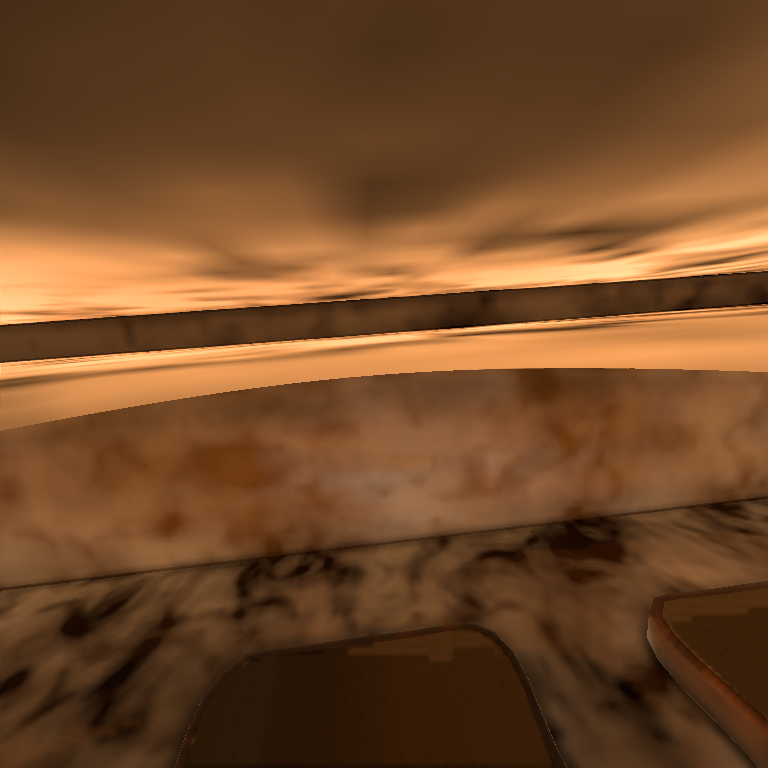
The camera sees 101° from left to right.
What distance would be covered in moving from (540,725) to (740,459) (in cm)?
20.5

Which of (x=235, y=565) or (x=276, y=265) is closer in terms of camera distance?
(x=276, y=265)

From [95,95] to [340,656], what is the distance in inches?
5.47

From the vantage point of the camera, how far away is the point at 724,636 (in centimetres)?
10.3

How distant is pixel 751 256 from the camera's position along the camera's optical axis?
11.2cm

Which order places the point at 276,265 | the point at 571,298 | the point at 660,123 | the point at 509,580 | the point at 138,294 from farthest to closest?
1. the point at 571,298
2. the point at 509,580
3. the point at 138,294
4. the point at 276,265
5. the point at 660,123

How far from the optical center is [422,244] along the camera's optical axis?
6.0cm

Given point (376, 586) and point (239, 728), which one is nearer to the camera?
point (239, 728)

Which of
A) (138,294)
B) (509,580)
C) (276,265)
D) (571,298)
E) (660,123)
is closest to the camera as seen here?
(660,123)

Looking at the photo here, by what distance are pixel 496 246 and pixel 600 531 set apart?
18.3 cm

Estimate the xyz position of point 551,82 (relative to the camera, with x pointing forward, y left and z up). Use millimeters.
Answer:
(21, -11, 20)

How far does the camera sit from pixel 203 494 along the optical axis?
166mm

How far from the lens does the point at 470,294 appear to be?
16.5cm

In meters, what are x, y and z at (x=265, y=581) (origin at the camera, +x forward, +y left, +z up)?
(0.158, 0.059, -0.099)

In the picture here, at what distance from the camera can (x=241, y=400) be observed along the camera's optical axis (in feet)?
0.523

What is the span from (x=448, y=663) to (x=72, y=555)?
0.196m

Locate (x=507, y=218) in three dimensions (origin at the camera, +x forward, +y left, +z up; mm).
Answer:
(49, -19, 25)

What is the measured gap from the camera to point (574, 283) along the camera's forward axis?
0.532 feet

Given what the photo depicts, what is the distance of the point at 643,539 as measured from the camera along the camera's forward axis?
0.547 ft

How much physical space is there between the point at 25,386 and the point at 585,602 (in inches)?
7.17

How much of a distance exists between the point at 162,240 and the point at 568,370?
0.181 metres

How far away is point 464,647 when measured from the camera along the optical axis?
0.105 meters

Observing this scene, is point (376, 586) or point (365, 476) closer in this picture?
point (376, 586)
